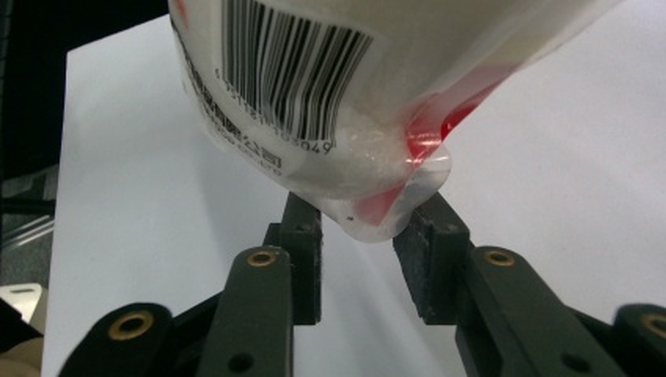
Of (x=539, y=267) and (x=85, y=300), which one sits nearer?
(x=539, y=267)

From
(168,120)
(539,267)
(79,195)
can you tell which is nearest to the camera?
(539,267)

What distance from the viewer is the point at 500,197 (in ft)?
0.51

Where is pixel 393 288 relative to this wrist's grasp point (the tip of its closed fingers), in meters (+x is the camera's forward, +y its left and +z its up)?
(0.027, -0.016, -0.034)

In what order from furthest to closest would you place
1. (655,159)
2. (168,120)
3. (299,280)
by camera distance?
(168,120)
(655,159)
(299,280)

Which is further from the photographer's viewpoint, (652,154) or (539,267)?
(652,154)

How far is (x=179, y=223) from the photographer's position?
17.7cm

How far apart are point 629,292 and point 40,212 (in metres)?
1.45

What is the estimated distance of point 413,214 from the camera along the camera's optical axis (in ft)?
0.28

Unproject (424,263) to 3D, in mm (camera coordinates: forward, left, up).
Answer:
(80, -22, -18)

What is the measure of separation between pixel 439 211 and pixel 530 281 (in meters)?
0.03

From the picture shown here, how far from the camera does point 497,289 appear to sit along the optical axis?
0.198ft

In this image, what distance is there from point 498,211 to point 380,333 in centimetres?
7.5

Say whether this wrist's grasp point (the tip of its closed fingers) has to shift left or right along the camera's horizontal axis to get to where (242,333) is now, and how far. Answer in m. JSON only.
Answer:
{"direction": "left", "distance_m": 0.022}

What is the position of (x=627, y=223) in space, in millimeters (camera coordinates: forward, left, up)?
(139, -121, -15)

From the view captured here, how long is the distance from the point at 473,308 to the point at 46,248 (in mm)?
1289

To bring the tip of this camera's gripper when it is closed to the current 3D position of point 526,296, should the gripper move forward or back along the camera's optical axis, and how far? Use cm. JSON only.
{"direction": "back", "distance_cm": 5.4}

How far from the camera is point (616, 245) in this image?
0.13 m

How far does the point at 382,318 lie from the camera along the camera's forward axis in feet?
0.43

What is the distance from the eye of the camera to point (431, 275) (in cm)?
7.8

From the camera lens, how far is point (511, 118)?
0.608ft

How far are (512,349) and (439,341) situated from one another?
8.1 centimetres

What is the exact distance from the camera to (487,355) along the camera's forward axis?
64 millimetres

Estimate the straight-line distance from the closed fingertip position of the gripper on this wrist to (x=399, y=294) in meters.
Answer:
0.05

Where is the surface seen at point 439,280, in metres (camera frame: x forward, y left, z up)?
(0.078, -0.024, -0.021)

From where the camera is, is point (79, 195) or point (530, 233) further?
point (79, 195)

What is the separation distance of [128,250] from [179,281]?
3.9cm
